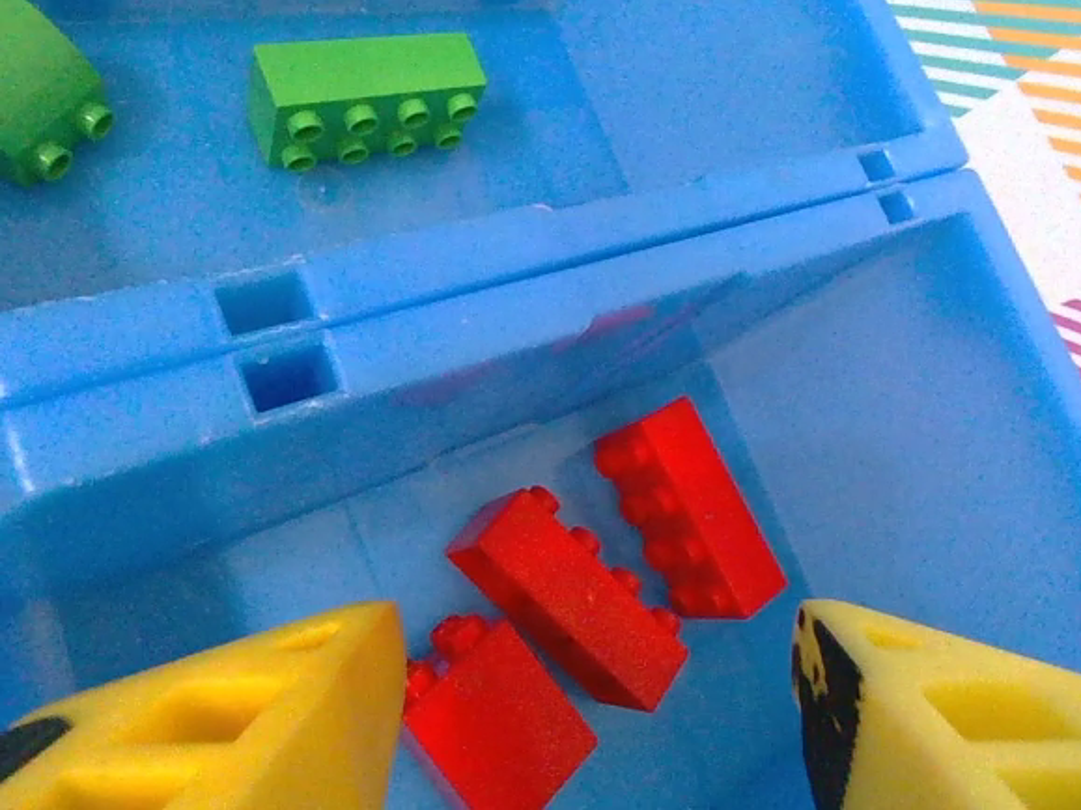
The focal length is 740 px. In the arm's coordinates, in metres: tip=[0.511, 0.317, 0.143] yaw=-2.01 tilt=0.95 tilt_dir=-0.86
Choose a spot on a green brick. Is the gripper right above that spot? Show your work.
Green brick: pixel (342, 99)
Spot straight below the gripper: (378, 649)
Gap right in the picture: about -0.031 m
Gap up in the picture: about 0.138 m
Picture right, in the arm's axes = (cos(yaw), sin(yaw)) = (cos(-2.01), sin(-2.01)) = (-0.425, -0.905)
Picture up, in the arm's axes = (-sin(yaw), cos(yaw)) = (0.905, -0.425)
Move = gap right * picture right + gap up * picture up = -0.031 * (-0.425, -0.905) + 0.138 * (0.905, -0.425) = (0.138, -0.031) m
Goal = tip + move = (0.511, 0.317) + (0.138, -0.031) = (0.649, 0.286) m
Length of the move = sqrt(0.138^2 + (-0.031)^2) = 0.141 m
Lined up (within 0.02 m)? 0.141 >= 0.02, so no
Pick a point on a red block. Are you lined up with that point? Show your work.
Red block: pixel (702, 540)
Spot straight below the gripper: (378, 649)
Gap right in the picture: about 0.081 m
Gap up in the picture: about 0.028 m
Picture right, in the arm's axes = (cos(yaw), sin(yaw)) = (cos(-2.01), sin(-2.01)) = (-0.425, -0.905)
Picture up, in the arm's axes = (-sin(yaw), cos(yaw)) = (0.905, -0.425)
Move = gap right * picture right + gap up * picture up = 0.081 * (-0.425, -0.905) + 0.028 * (0.905, -0.425) = (-0.009, -0.085) m
Goal = tip + move = (0.511, 0.317) + (-0.009, -0.085) = (0.502, 0.232) m
Length of the move = sqrt((-0.009)^2 + (-0.085)^2) = 0.085 m
Lined up (within 0.02 m)? 0.085 >= 0.02, so no
